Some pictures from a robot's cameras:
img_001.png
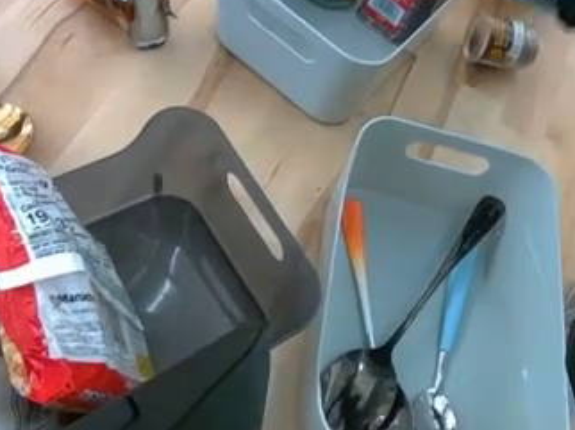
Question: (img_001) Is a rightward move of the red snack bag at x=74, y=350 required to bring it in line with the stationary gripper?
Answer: Yes.

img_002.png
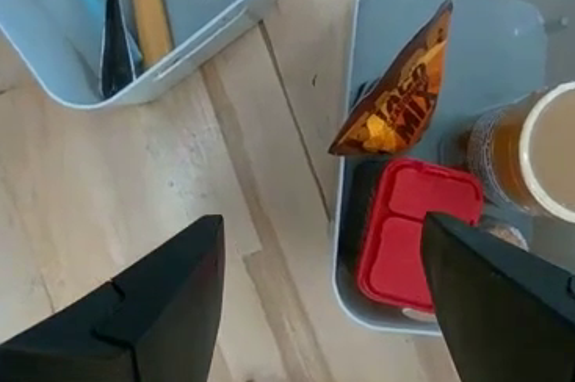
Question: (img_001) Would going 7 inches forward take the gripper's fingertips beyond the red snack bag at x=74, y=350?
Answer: Yes.

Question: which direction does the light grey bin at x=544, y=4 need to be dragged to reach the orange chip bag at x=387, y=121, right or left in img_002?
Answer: Left.

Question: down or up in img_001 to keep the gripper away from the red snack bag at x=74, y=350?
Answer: Up.

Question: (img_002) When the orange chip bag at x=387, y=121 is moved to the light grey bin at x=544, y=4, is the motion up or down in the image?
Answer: Up.

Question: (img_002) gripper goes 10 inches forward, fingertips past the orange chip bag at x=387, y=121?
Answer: Yes.

